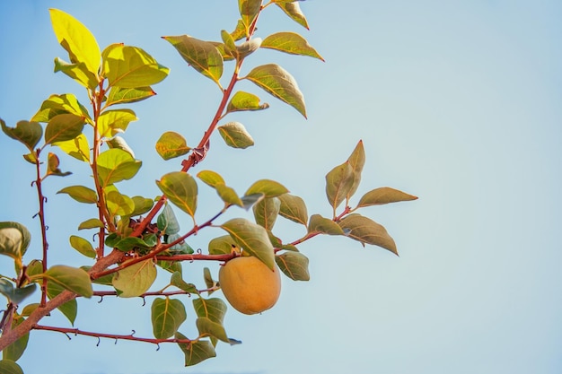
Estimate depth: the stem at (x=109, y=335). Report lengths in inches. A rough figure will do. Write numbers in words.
thirty-nine inches
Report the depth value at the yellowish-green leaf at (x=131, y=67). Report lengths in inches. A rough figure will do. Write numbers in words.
thirty-nine inches
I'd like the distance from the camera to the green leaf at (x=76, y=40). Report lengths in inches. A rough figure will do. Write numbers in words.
thirty-nine inches
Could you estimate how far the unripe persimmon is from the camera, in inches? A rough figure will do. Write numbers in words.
forty inches
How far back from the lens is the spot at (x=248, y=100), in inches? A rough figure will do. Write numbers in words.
forty-one inches
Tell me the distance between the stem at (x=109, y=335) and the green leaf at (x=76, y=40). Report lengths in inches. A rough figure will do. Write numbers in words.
thirteen inches
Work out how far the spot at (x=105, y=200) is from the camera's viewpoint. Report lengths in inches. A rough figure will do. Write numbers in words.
forty inches
